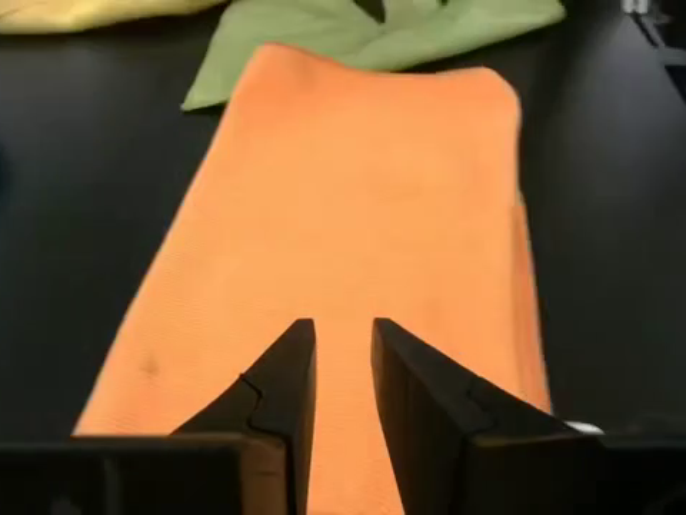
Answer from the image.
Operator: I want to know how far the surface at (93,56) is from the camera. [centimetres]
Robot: 38.6 cm
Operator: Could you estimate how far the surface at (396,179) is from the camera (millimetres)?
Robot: 285 mm
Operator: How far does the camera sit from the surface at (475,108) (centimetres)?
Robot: 33.2 cm
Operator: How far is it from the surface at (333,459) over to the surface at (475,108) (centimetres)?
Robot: 25.4 cm
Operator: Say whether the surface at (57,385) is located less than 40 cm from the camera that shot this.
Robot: yes
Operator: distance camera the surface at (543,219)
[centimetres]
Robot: 27.6 cm
